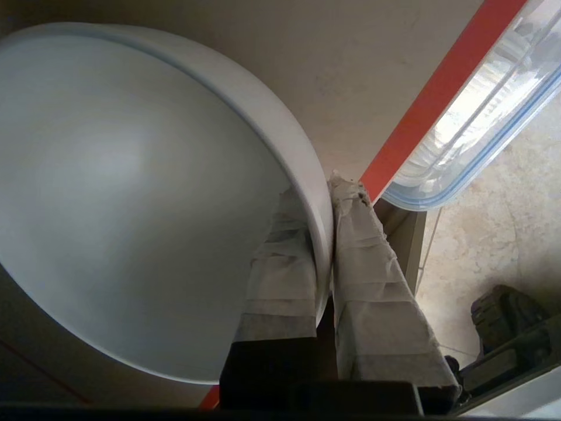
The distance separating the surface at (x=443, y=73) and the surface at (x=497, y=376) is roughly fifty-three centimetres.
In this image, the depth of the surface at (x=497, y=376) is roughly fifty centimetres.
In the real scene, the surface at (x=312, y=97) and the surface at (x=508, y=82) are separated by twenty-three centimetres, point to point.
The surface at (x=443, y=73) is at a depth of twelve centimetres.
